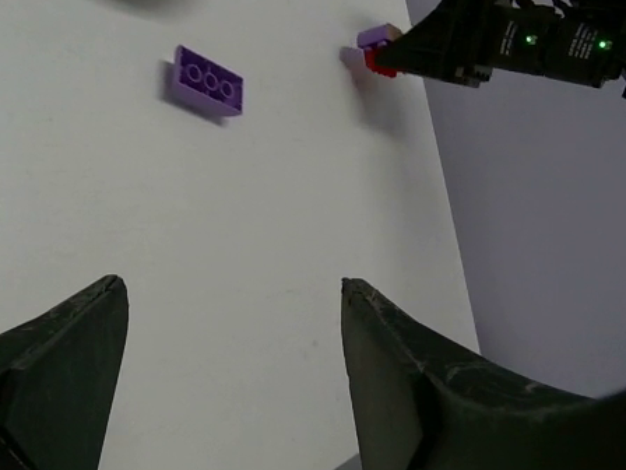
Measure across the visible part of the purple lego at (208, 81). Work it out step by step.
Real size ≈ 4.0 cm
Edges: (194, 110), (217, 65)
Apparent size = √((217 − 194)² + (110 − 65)²) = 51 px
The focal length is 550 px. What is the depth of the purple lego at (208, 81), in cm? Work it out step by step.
Distance = focal length × real size ÷ apparent size = 550 × 4.0 ÷ 51 = 43.1 cm
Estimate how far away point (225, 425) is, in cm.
38.6
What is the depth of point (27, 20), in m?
0.33
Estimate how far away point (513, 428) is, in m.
0.05
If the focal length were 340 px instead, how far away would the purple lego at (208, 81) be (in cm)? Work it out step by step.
Distance = focal length × real size ÷ apparent size = 340 × 4.0 ÷ 51 = 26.7 cm
